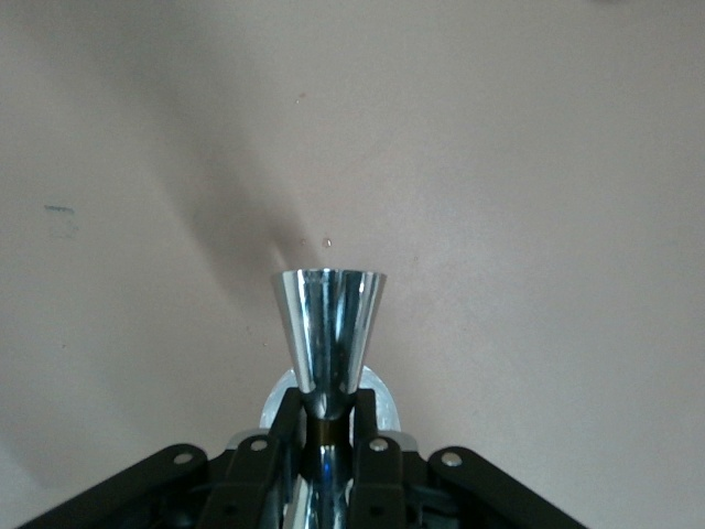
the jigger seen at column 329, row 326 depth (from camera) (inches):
5.2
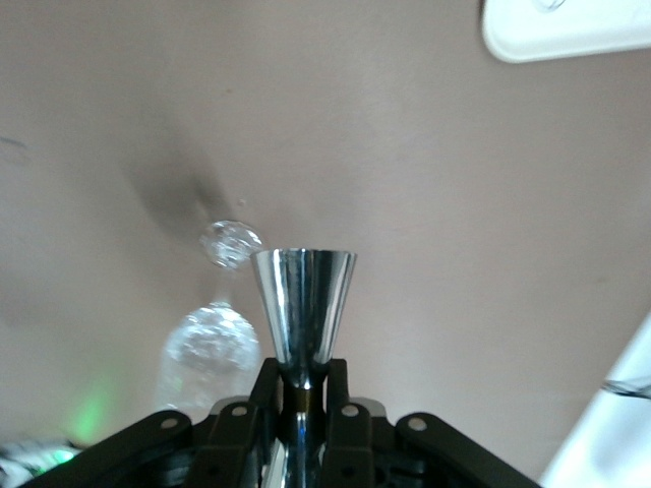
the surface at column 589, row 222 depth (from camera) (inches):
16.7
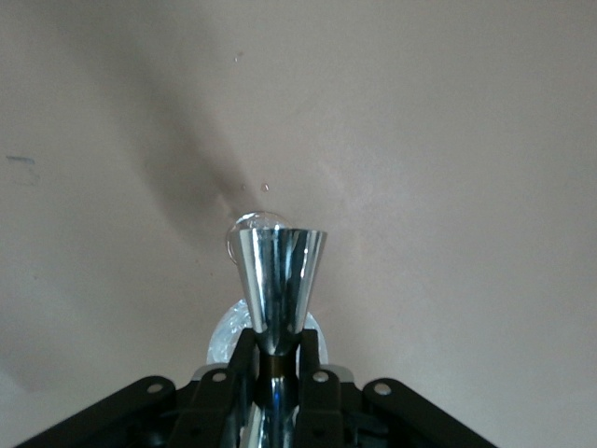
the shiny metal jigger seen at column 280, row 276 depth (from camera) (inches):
5.6
